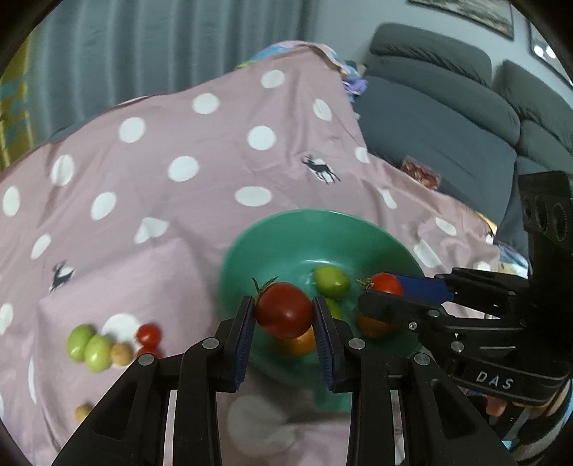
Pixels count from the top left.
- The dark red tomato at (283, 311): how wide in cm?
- Something like 3.1 cm.
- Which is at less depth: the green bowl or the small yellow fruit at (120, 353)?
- Should be the small yellow fruit.
